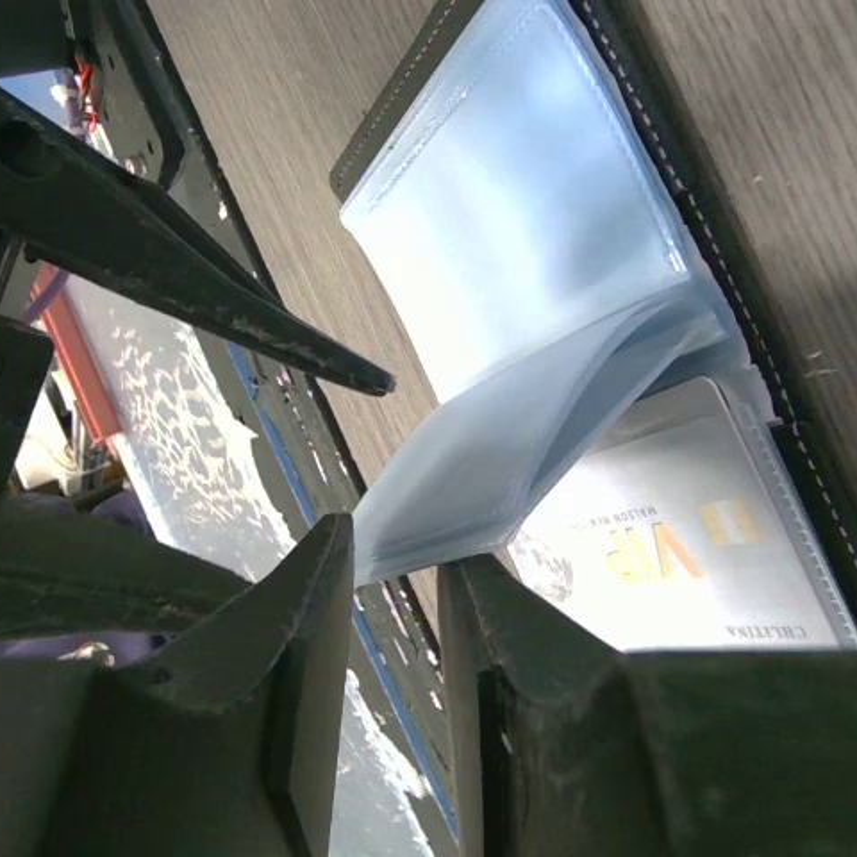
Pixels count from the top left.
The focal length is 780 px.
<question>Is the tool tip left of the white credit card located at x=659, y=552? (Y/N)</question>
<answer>Y.</answer>
